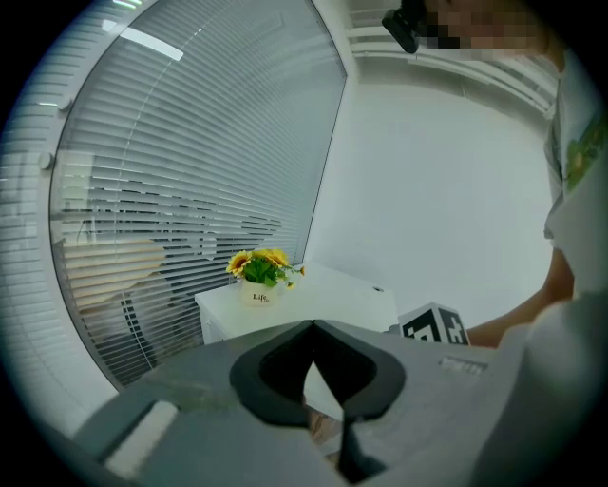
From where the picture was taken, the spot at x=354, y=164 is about 83.0 cm away.
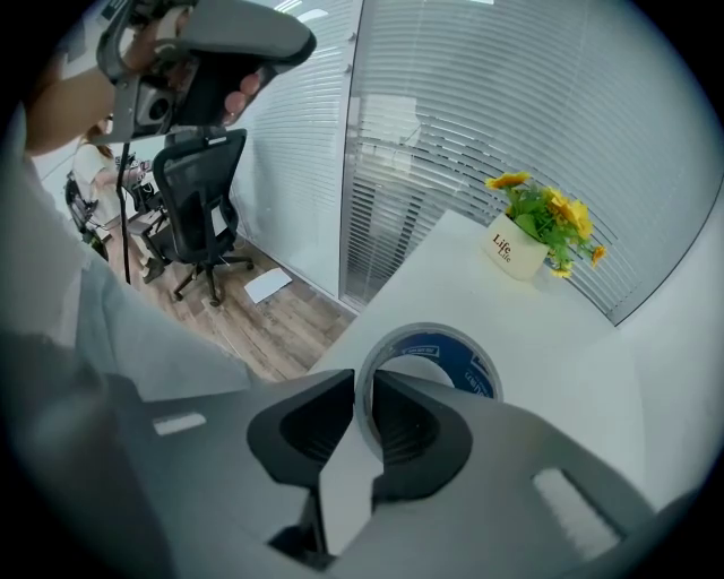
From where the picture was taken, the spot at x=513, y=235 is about 22.0 cm away.
